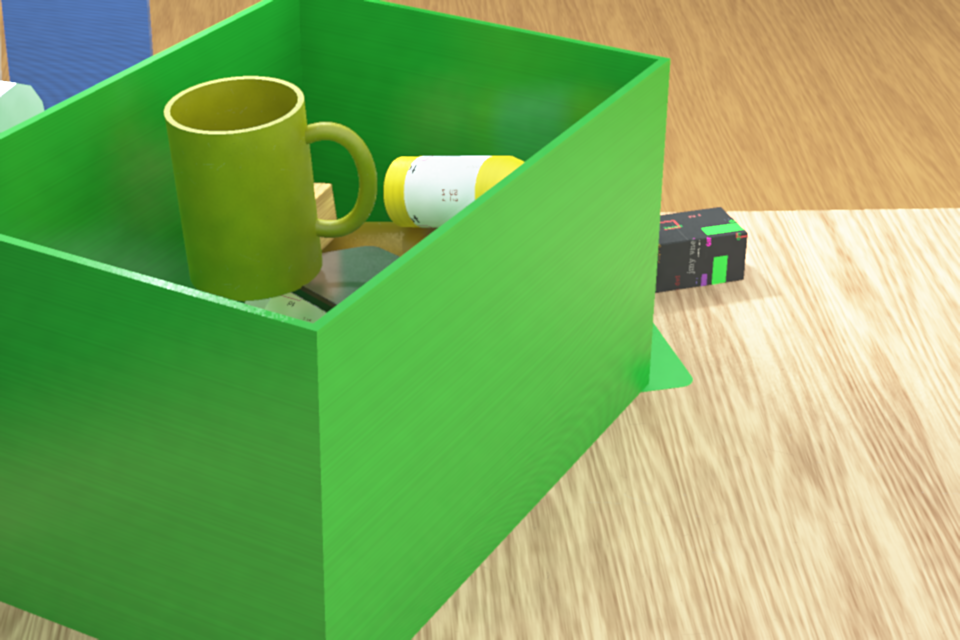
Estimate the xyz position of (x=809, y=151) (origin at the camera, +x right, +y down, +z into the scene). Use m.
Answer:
(0.597, -0.305, 3.483)

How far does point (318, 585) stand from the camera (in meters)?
0.892

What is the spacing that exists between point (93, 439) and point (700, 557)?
34.4 cm

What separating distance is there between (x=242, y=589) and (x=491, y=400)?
17.3 centimetres

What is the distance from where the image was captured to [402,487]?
939 mm

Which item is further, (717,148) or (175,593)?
(717,148)

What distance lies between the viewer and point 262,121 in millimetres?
1104

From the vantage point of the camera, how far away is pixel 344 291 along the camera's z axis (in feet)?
3.516

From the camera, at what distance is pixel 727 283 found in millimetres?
1350

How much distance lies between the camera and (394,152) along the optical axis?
1.240m

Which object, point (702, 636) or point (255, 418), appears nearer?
point (255, 418)

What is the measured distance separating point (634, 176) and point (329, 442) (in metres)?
0.329

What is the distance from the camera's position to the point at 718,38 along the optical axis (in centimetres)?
399.2

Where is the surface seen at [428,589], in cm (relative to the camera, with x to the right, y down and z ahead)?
(-2.7, 14.0, 99.7)

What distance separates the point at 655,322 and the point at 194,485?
1.555 feet

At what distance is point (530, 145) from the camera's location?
1.187 metres

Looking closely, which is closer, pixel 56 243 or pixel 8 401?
pixel 8 401
